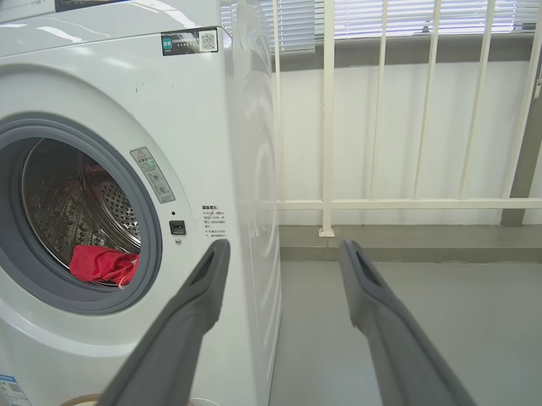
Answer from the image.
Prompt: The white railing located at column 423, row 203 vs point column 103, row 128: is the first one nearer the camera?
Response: no

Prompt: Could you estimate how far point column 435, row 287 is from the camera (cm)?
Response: 101.1 cm

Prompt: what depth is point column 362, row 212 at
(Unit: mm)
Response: 1442 mm

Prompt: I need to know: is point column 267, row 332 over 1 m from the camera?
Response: no

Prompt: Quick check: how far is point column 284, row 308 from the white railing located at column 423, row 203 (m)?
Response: 0.820 m

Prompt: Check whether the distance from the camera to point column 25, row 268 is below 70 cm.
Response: yes

